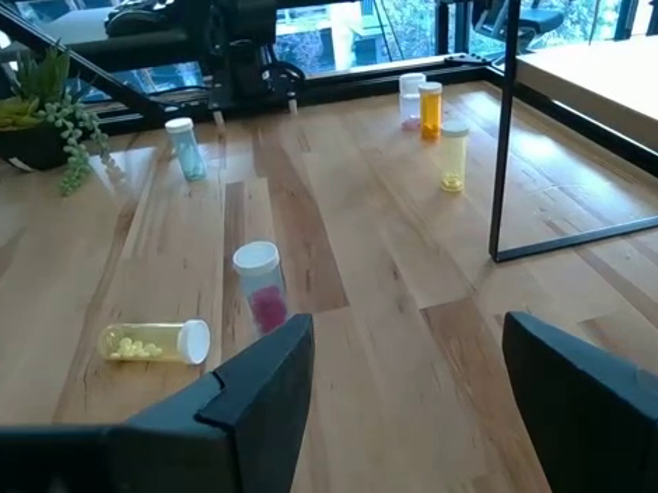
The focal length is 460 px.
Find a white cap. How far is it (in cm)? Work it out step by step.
Position in the image: (256, 257)
Edge pixels: (234, 263), (278, 253)
Apparent size = sqrt((278 - 234)^2 + (263 - 253)^2) = 45 px
Physical size ≈ 2.6 cm
Depth = focal length * physical size / apparent size = 460 * 2.6 / 45 = 26.6 cm
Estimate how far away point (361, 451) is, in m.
0.228
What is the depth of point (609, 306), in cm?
30.0
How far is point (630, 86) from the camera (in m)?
0.210
